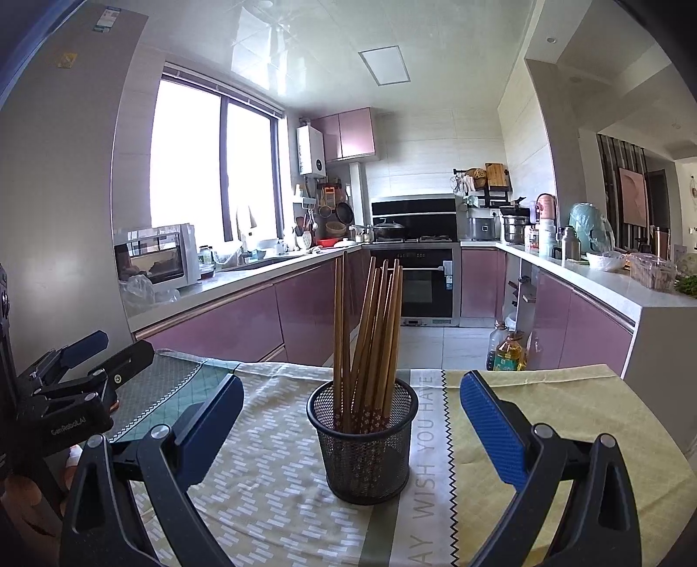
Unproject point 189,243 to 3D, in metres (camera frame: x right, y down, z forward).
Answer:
(-0.631, -0.229, 0.891)

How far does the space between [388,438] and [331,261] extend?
1.812 m

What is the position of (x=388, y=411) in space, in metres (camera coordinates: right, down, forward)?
(0.033, 0.095, 0.219)

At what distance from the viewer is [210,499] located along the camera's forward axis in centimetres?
18.6

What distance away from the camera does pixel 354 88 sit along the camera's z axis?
1.871 metres

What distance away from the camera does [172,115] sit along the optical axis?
1.091m

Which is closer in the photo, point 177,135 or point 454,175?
point 177,135

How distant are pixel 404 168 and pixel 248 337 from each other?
2464mm

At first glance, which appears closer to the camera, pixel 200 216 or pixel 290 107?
pixel 200 216

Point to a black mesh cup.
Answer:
[363, 441]

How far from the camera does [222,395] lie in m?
0.089

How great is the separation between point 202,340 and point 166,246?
37.8cm

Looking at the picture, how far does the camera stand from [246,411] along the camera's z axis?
13.19 inches

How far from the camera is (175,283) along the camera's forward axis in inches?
33.50

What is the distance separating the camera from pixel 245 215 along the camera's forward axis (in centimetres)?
149.0

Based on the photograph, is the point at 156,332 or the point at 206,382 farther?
the point at 156,332

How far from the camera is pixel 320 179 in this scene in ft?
8.985

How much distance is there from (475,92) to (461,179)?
0.983 m
